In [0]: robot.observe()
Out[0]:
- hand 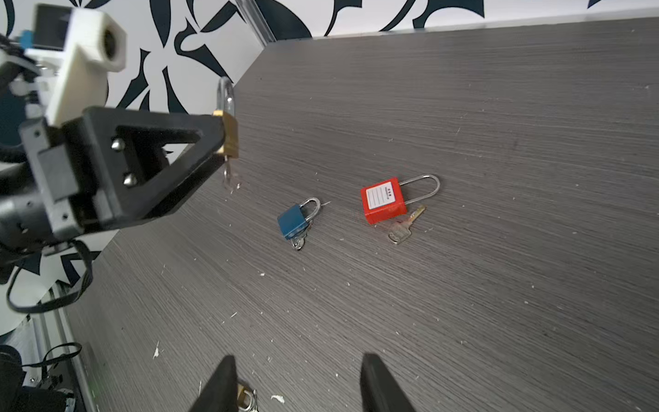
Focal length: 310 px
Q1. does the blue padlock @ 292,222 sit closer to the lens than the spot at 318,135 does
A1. Yep

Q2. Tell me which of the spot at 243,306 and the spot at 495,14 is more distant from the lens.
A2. That would be the spot at 495,14.

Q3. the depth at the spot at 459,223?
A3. It's 0.335 m away.

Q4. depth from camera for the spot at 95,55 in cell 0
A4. Looks like 0.191 m.

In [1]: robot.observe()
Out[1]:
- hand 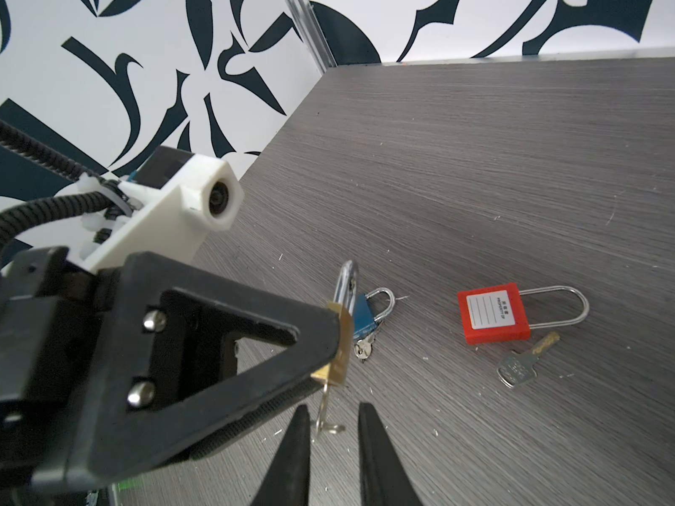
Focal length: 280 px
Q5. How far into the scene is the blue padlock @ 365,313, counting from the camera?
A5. Estimated at 0.287 m.

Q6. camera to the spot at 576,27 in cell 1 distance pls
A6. Maybe 0.347 m.

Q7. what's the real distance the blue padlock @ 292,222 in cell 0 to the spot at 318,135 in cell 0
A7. Close to 0.161 m.

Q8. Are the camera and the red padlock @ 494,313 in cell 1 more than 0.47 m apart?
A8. Nope

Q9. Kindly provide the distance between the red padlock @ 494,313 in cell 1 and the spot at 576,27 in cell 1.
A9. Around 0.364 m.

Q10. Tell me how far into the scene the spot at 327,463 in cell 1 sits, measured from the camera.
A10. 0.248 m, roughly.

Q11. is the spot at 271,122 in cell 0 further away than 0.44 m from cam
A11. Yep

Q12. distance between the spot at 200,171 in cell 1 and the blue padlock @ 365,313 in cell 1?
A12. About 0.196 m, straight-line.

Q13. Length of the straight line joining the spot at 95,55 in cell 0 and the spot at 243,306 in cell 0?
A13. roughly 0.296 m

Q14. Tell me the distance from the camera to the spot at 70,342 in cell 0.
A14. It's 0.497 m away.

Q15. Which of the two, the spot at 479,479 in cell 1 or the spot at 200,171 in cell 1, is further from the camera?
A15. I'd go with the spot at 479,479 in cell 1.

